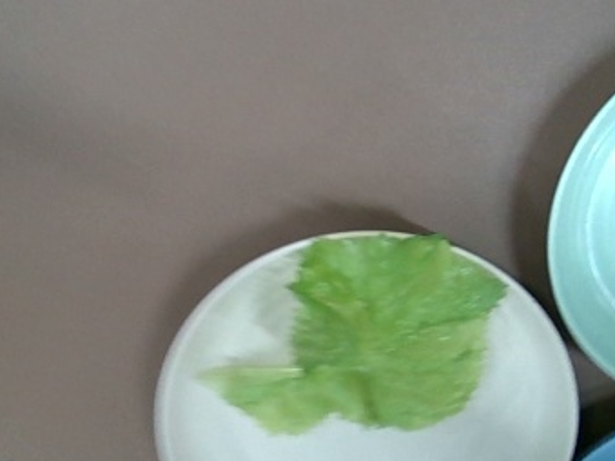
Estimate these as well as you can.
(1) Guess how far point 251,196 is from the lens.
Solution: 37.6 cm
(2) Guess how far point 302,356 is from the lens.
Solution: 38.5 cm
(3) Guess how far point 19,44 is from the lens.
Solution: 35.4 cm
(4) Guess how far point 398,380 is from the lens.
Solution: 37.5 cm
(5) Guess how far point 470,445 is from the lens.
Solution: 40.5 cm
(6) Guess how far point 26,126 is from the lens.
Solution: 36.5 cm
